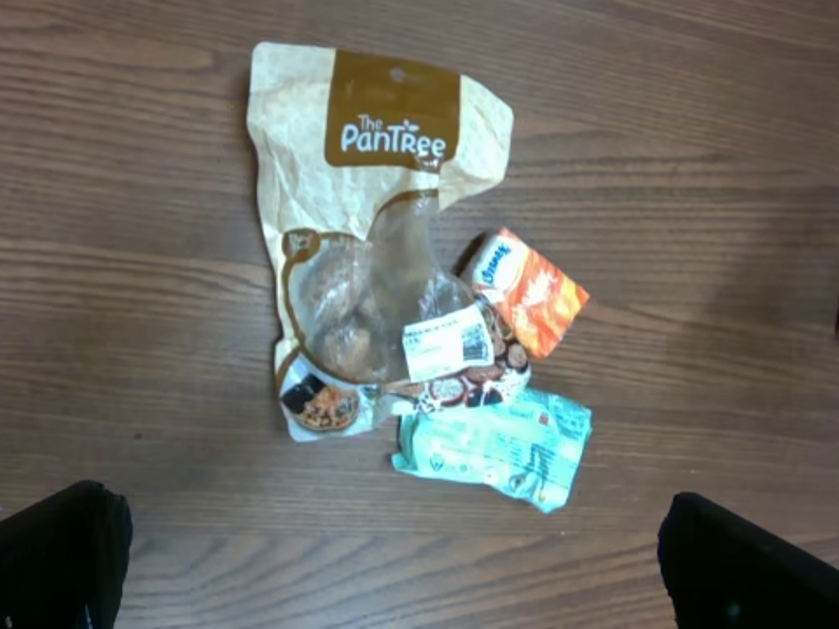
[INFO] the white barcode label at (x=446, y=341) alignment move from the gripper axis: right 3 cm, then down 8 cm
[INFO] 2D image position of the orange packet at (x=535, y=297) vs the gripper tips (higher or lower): higher
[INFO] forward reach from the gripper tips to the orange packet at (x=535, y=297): 25 cm
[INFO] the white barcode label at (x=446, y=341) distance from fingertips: 22 cm
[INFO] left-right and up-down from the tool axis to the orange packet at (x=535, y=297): right 9 cm, then down 7 cm
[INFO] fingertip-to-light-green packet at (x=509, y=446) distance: 26 cm
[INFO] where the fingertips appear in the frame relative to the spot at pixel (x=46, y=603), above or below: above
